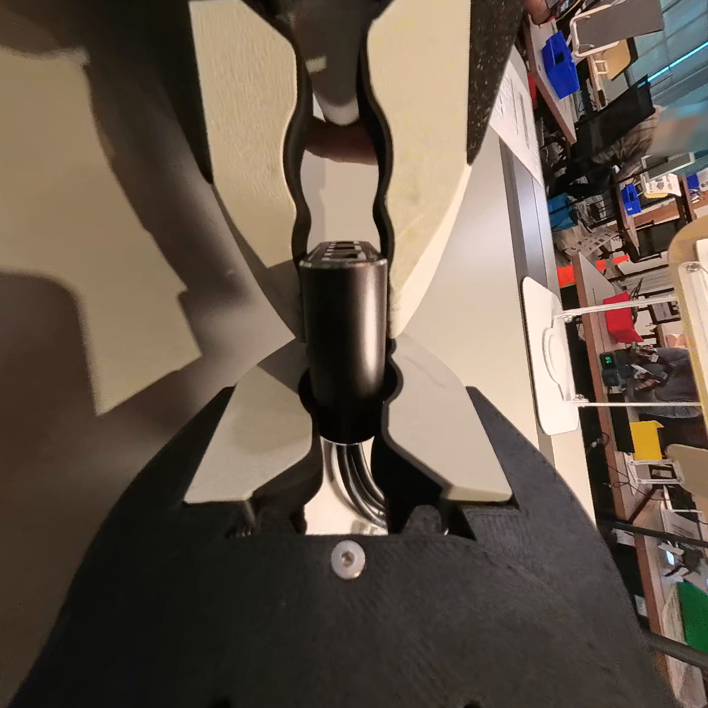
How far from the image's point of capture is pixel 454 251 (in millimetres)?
320

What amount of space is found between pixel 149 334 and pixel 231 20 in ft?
0.37

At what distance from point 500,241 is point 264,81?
0.40 metres

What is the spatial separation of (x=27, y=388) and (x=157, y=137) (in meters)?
0.13

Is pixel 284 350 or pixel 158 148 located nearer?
pixel 284 350

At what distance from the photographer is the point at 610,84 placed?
3.72m

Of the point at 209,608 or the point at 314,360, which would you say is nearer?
the point at 209,608

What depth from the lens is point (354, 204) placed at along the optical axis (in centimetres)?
23.1

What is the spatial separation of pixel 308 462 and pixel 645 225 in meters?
7.02

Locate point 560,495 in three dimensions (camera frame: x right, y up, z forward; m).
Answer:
(0.044, -0.030, 0.063)

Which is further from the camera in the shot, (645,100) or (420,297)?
(645,100)

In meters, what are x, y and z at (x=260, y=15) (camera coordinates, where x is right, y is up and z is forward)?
(-0.024, 0.085, 0.075)

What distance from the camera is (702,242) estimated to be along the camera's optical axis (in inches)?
14.88

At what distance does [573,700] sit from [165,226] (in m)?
0.19

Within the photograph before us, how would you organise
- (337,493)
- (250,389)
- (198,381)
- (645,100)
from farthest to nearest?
(645,100)
(337,493)
(198,381)
(250,389)

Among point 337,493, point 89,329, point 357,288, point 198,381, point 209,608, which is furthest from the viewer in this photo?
point 337,493

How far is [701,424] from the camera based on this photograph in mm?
1717

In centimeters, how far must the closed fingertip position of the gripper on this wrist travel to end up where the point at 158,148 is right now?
13.3

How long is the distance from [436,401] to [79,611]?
0.275ft

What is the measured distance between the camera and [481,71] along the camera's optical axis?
7.6 cm

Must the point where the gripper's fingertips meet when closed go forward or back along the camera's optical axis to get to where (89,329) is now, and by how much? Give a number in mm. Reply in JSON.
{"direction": "back", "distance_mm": 25}

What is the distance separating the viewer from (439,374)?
0.325 ft

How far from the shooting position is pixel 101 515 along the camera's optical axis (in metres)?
0.11

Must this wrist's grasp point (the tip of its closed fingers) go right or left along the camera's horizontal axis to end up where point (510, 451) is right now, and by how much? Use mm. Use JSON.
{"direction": "right", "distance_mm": 40}

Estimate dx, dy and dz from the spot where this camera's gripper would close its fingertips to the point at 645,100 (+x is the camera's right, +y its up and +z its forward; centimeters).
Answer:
(256.8, 222.6, 247.5)

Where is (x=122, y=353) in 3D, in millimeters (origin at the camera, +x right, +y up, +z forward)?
(-98, 0, 125)

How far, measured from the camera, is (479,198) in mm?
382
